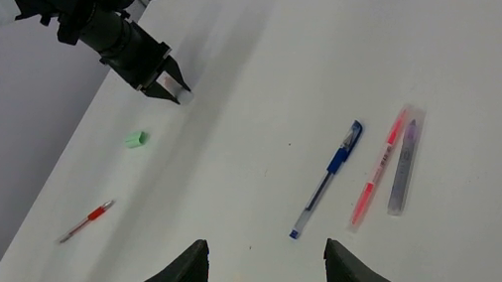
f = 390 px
Query: Does moving the gripper forward 10 centimeters result in the fingertips stopping short of the dark grey pen at (402, 179)?
Result: Yes
Query: With the wrist camera held in place, toward which side should the dark grey pen at (402, 179) be moved to centre it horizontally in the image?
Result: Left
Query: Does the blue pen at (355, 132) lie to the left of the claw here?
Result: No
Query: Determine whether a 20 centimeters forward translation of the gripper moves the fingertips beyond the point level with the blue pen at (355, 132).
Result: No
Query: On the screen, which way vertically is the blue pen at (355, 132) from the dark grey pen at (402, 179)? Up or down?
Result: Up
